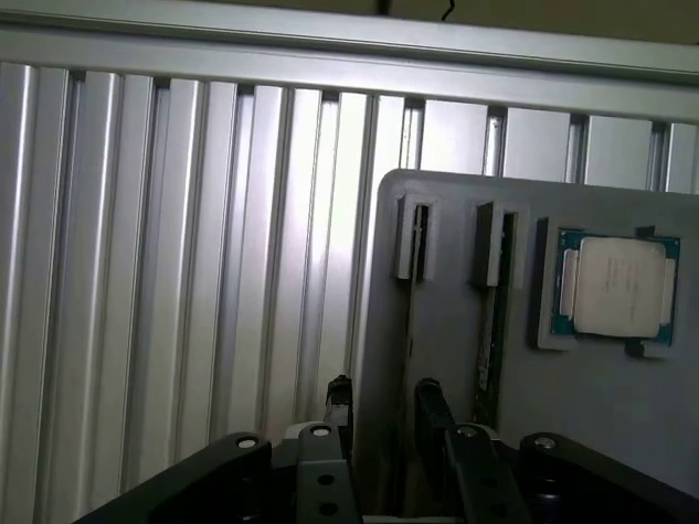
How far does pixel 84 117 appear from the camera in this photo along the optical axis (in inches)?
8.02

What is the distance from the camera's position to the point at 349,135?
20.4 cm

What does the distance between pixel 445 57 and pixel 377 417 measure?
0.560 ft

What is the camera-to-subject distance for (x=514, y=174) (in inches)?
8.01

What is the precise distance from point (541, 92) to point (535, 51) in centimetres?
1.9

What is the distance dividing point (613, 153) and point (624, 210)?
28 millimetres

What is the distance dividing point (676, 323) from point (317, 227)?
0.165 metres

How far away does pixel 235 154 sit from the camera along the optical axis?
20.4cm

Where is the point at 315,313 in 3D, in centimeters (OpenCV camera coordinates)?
(-1.6, 2.4, 20.4)

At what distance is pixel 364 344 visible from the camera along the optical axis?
7.80 inches

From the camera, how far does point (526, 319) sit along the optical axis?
197mm

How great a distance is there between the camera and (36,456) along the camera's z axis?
198mm

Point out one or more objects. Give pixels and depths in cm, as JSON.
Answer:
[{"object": "processor chip", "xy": [620, 287], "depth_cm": 18.5}, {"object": "grey holder tray", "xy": [459, 372], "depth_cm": 19.6}, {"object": "ram", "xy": [489, 340], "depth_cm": 18.3}]

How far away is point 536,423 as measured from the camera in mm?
197

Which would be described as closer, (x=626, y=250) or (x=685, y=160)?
(x=626, y=250)

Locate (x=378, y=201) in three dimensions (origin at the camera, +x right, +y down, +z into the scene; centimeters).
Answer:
(1.3, -2.8, 19.9)
